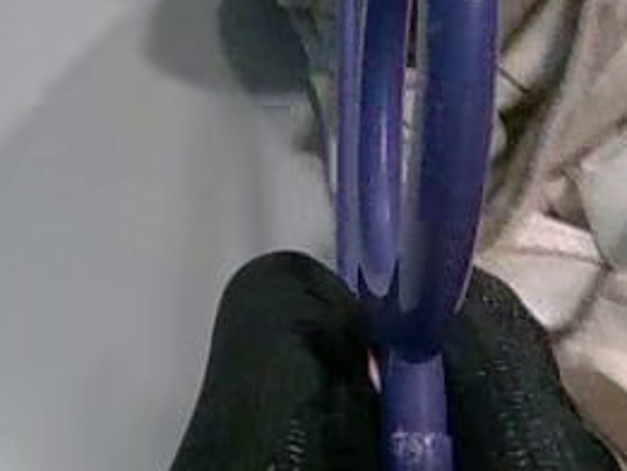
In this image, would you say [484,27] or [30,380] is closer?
[484,27]

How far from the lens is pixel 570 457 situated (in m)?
0.067

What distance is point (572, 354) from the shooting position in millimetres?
203

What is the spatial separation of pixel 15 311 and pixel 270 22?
0.182m

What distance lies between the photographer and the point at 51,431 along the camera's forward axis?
20.4 centimetres

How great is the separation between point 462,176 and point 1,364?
182 millimetres

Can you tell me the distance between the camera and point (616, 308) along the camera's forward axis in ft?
0.661

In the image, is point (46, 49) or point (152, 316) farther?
point (46, 49)

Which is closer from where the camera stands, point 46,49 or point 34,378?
point 34,378

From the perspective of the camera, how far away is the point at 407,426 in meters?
0.069

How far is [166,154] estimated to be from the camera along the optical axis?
0.297 meters

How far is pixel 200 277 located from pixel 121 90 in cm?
10.7

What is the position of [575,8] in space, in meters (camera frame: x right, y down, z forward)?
(0.057, -0.049, 0.210)

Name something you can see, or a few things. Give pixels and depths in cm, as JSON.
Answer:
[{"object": "purple stem", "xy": [448, 6], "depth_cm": 5.7}]

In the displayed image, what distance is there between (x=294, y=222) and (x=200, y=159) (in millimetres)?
43

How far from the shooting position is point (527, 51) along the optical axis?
208 mm

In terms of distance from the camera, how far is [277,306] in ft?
0.266

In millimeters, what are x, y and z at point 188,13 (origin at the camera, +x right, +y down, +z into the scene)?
(-50, -88, 384)
